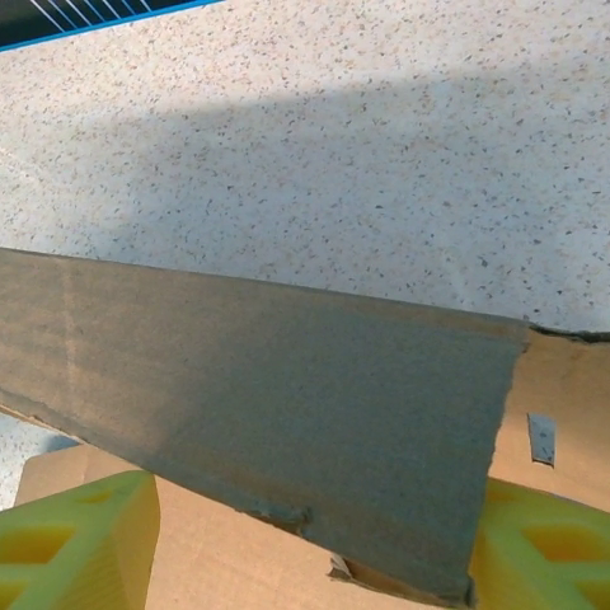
- How much do the fingers need to go left or right to get in line with the cardboard at 221,559? Answer in inches.
- Left: 1.5 in.
- How far in front of the tool tip does the cardboard at 221,559 sit along the gripper's axis, ignoring sideways offset? Answer in inches.
- Roughly 4.8 in.
- In the robot's wrist image, does the tool tip move up or down to aim at the cardboard at 221,559?
- Down.
